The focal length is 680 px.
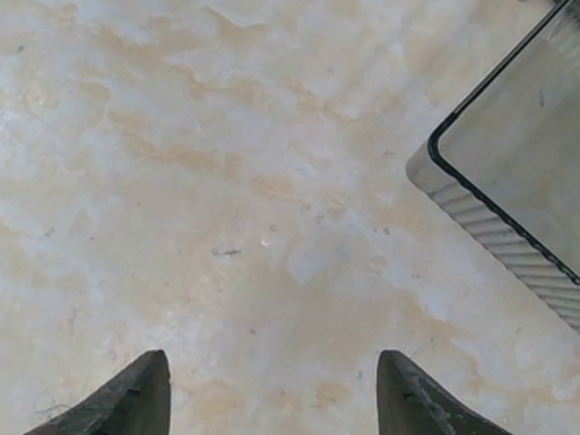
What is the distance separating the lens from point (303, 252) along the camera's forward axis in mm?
283

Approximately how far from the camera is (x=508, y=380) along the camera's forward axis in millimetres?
279

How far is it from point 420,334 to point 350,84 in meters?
0.108

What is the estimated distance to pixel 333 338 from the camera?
28.1 centimetres

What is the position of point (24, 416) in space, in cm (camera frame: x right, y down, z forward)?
(-11.0, 8.3, 27.7)

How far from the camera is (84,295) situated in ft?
0.923

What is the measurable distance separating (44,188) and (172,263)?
0.203ft

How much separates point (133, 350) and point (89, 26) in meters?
0.136

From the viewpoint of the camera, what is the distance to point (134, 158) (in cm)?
28.6

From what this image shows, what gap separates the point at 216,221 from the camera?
284mm

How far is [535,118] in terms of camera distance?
11.33 inches

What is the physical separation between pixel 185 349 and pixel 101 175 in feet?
0.262

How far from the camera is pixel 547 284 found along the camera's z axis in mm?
205

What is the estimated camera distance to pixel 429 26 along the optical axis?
0.291 meters

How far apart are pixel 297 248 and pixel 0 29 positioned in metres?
0.154

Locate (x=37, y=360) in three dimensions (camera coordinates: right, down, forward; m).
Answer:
(-0.105, 0.059, 0.279)

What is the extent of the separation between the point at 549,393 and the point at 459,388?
3.8 cm

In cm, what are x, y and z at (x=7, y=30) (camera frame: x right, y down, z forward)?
(-11.8, -7.7, 29.0)
